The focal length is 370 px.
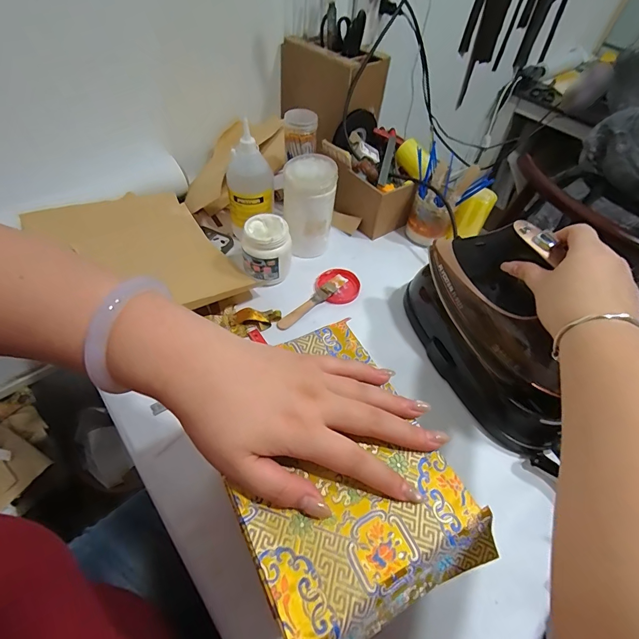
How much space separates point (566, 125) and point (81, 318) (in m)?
1.407

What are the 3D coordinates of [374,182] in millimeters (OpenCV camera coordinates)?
(97, -243, 648)

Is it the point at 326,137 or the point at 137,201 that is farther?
the point at 326,137

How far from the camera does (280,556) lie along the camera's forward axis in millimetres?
222

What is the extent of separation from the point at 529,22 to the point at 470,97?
26.2 cm

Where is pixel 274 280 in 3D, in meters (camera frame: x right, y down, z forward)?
(-0.074, -0.063, 0.597)

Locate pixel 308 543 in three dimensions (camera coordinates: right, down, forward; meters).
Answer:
(-0.007, 0.139, 0.227)

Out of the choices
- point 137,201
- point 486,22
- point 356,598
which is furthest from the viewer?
point 486,22

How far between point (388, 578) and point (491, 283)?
332mm

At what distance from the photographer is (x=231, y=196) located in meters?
0.599

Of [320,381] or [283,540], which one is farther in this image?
[320,381]

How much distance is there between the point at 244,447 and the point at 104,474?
2.582 ft

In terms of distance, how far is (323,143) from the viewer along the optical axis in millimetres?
694

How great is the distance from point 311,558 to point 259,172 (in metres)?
0.527

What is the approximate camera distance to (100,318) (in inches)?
9.22

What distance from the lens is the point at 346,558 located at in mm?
223

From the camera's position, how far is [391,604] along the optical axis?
0.742 feet

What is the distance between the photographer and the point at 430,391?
19.56 inches

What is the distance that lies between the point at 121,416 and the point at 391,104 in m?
0.869

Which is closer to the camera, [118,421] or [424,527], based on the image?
[424,527]

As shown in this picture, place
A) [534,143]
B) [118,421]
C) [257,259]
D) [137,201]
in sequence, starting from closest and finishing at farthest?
[118,421] → [257,259] → [137,201] → [534,143]

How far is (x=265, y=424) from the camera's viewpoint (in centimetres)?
23.3

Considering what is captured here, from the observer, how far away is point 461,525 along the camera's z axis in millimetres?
239
